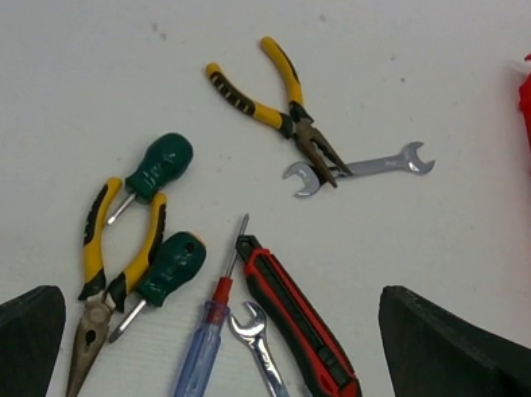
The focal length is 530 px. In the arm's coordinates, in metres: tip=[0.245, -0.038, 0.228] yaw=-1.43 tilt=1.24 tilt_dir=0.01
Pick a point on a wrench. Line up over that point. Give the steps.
Wrench: at (254, 335)
Where the gripper would land: (113, 368)
Gap right in the picture ≈ 0.105 m
Gap up in the picture ≈ 0.027 m
Picture right, in the arm's axes = (cos(yaw), sin(yaw)) = (cos(-1.43), sin(-1.43)) = (0.140, -0.990)
Picture up, in the arm's axes = (-sin(yaw), cos(yaw)) = (0.990, 0.140)
Move = gap right · picture right + gap up · picture up = 0.105 · (0.140, -0.990) + 0.027 · (0.990, 0.140) = (0.041, -0.100) m
Target = tip + move = (0.245, -0.038) + (0.041, -0.100) = (0.286, -0.138) m
Distance to move = √(0.041² + (-0.100)²) = 0.108 m
Lined up before moving (within 0.02 m)? 0.108 ≥ 0.02, so no
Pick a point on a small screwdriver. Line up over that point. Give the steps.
Small screwdriver: at (197, 369)
Where the gripper would land: (113, 368)
Gap right in the picture ≈ 0.057 m
Gap up in the picture ≈ 0.000 m
Picture right, in the arm's axes = (cos(yaw), sin(yaw)) = (cos(-1.43), sin(-1.43)) = (0.140, -0.990)
Picture up, in the arm's axes = (-sin(yaw), cos(yaw)) = (0.990, 0.140)
Move = gap right · picture right + gap up · picture up = 0.057 · (0.140, -0.990) + 0.000 · (0.990, 0.140) = (0.008, -0.056) m
Target = tip + move = (0.245, -0.038) + (0.008, -0.056) = (0.253, -0.094) m
Distance to move = √(0.008² + (-0.056)²) = 0.057 m
Lined up before moving (within 0.02 m)? 0.057 ≥ 0.02, so no
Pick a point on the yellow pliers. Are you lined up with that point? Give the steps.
Yellow pliers: at (295, 124)
Where the gripper would land: (113, 368)
Gap right in the picture ≈ 0.145 m
Gap up in the picture ≈ 0.217 m
Picture right, in the arm's axes = (cos(yaw), sin(yaw)) = (cos(-1.43), sin(-1.43)) = (0.140, -0.990)
Picture up, in the arm's axes = (-sin(yaw), cos(yaw)) = (0.990, 0.140)
Move = gap right · picture right + gap up · picture up = 0.145 · (0.140, -0.990) + 0.217 · (0.990, 0.140) = (0.235, -0.113) m
Target = tip + move = (0.245, -0.038) + (0.235, -0.113) = (0.480, -0.151) m
Distance to move = √(0.235² + (-0.113)²) = 0.261 m
Lined up (within 0.02 m)? 0.261 ≥ 0.02, so no
